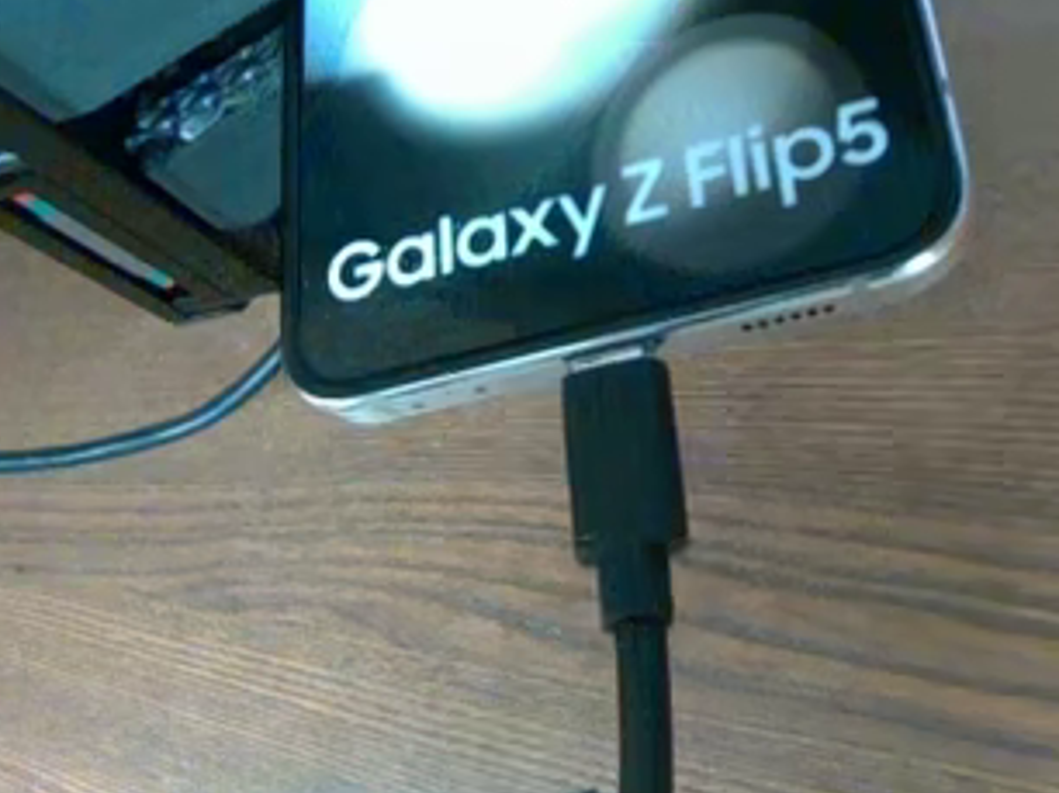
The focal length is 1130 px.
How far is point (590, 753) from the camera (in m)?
0.234
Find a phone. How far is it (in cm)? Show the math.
Location: (628, 143)
Endpoints: (284, 168), (931, 18)
Span in pixels = √((931 − 284)² + (168 − 18)²) = 664 px
Real span ≈ 7.1 cm
Distance = focal length × real span / span in pixels = 1130 × 7.1 / 664 = 12.1 cm
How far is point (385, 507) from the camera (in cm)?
29.7
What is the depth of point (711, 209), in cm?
10.9
